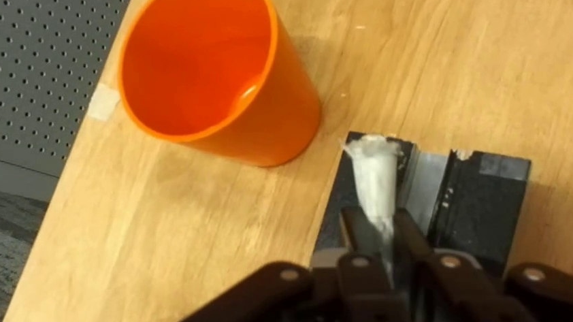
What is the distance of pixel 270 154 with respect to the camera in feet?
0.797

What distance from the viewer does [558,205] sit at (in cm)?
21.7

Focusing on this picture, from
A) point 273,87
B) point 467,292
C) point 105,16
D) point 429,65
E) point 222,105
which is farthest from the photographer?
point 105,16

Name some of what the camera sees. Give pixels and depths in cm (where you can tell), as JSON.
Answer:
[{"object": "board", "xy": [480, 213], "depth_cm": 16.9}, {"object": "orange cup", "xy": [218, 63], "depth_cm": 26.5}, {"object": "rope", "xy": [376, 175]}]

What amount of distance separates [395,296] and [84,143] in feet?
0.926

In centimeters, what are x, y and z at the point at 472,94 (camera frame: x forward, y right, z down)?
(24.4, 9.0, -3.2)

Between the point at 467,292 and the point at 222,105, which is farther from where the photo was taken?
the point at 222,105

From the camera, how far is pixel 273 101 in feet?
0.661

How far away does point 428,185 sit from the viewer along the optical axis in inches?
7.11

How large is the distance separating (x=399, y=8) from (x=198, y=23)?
4.27 inches

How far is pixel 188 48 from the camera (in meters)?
0.247

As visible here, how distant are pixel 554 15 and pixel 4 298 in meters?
1.456

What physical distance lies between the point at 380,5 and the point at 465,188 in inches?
5.53

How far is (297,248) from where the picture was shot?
0.258m

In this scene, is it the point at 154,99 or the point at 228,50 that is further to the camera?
the point at 228,50

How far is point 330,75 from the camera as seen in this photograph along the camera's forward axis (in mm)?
276

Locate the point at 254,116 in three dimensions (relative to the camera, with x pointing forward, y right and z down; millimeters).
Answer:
(196, -13, -17)

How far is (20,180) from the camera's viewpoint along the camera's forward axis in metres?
0.881
